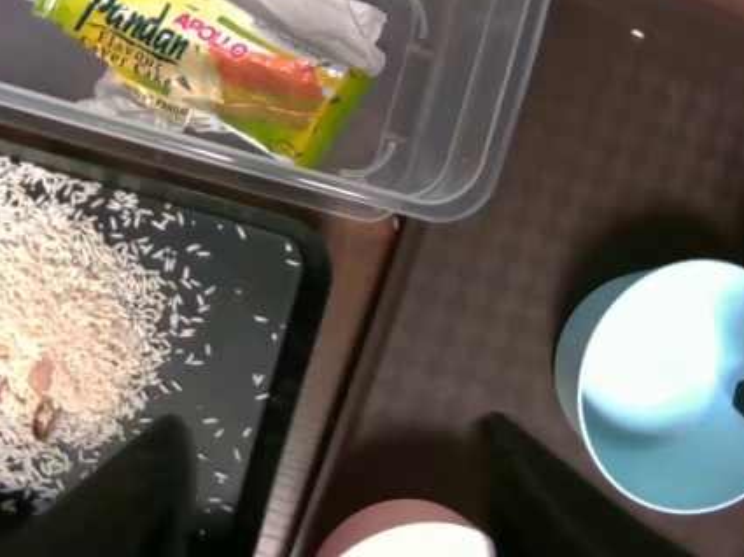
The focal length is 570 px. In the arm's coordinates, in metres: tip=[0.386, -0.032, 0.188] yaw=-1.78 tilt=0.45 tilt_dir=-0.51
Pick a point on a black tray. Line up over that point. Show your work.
Black tray: at (280, 295)
Going straight down, the gripper lands at: (270, 299)
Gap right in the picture ≈ 0.006 m
Gap up in the picture ≈ 0.001 m
Picture right, in the arm's axes = (cos(yaw), sin(yaw)) = (cos(-1.78), sin(-1.78)) = (-0.208, -0.978)
Picture up, in the arm's axes = (-sin(yaw), cos(yaw)) = (0.978, -0.208)
Move = gap right × picture right + gap up × picture up = 0.006 × (-0.208, -0.978) + 0.001 × (0.978, -0.208) = (0.000, -0.006) m
Target = tip + move = (0.386, -0.032) + (0.000, -0.006) = (0.386, -0.038) m
Distance to move = √(0.000² + (-0.006)²) = 0.006 m
Lined up before the move (within 0.02 m)? 0.006 < 0.02, so yes
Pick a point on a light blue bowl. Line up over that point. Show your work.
Light blue bowl: at (685, 328)
Going straight down, the gripper lands at: (270, 299)
Gap right in the picture ≈ 0.227 m
Gap up in the picture ≈ -0.017 m
Picture right, in the arm's axes = (cos(yaw), sin(yaw)) = (cos(-1.78), sin(-1.78)) = (-0.208, -0.978)
Picture up, in the arm's axes = (-sin(yaw), cos(yaw)) = (0.978, -0.208)
Move = gap right × picture right + gap up × picture up = 0.227 × (-0.208, -0.978) + (-0.017) × (0.978, -0.208) = (-0.064, -0.218) m
Target = tip + move = (0.386, -0.032) + (-0.064, -0.218) = (0.322, -0.250) m
Distance to move = √((-0.064)² + (-0.218)²) = 0.227 m
Lined up before the move (within 0.02 m)? 0.227 ≥ 0.02, so no
